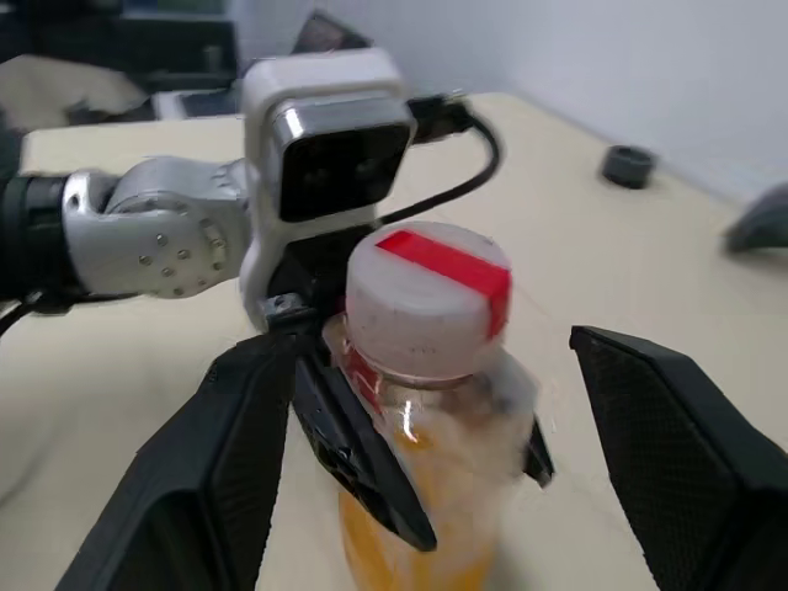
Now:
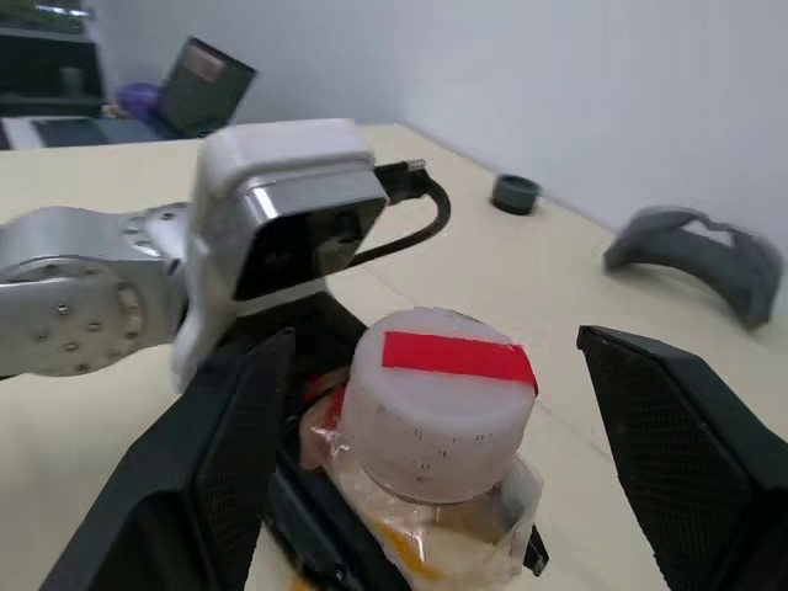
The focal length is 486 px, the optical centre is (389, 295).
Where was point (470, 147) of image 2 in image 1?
[586, 116]
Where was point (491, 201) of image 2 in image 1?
[601, 172]
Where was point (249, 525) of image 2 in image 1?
on the gripper
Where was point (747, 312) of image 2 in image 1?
out of view
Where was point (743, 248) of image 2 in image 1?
out of view
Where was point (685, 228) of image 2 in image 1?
out of view
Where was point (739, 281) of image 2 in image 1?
out of view
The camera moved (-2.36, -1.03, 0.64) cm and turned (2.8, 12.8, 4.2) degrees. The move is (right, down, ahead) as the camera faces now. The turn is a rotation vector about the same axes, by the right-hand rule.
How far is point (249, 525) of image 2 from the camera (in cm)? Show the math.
Match in image 1: it moves with the camera, so can't triangulate
Estimated depth ≈ 7.3 cm
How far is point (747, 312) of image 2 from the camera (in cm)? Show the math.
Match in image 1: out of view, so can't triangulate
Estimated depth ≈ 49.7 cm
